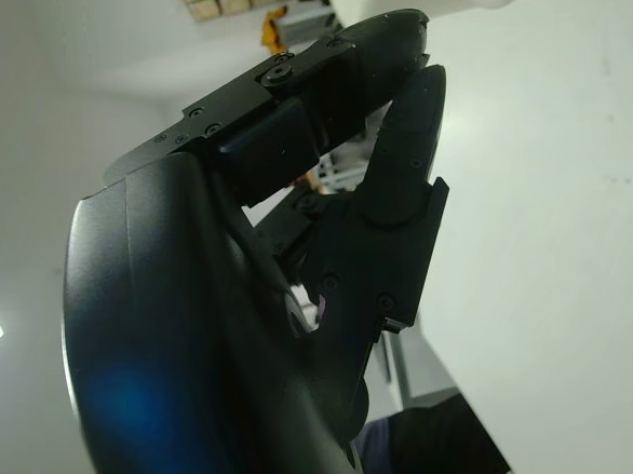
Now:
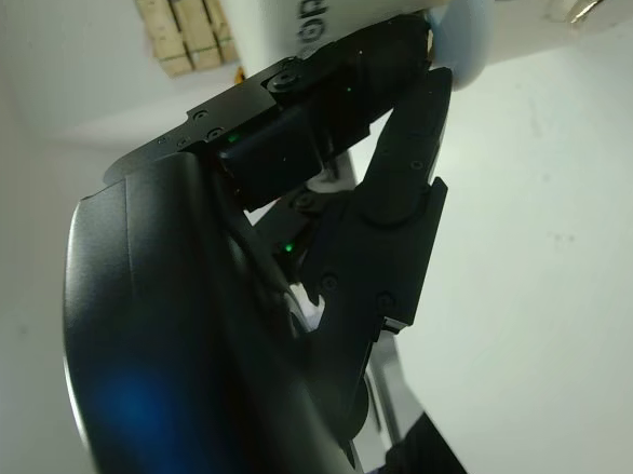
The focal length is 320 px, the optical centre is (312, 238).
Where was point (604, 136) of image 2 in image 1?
out of view
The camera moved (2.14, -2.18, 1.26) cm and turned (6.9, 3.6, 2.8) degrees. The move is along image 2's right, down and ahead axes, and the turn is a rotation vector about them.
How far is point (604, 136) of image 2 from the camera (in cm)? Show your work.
Match in image 1: out of view, so can't triangulate
Depth by eye ≈ 15.5 cm
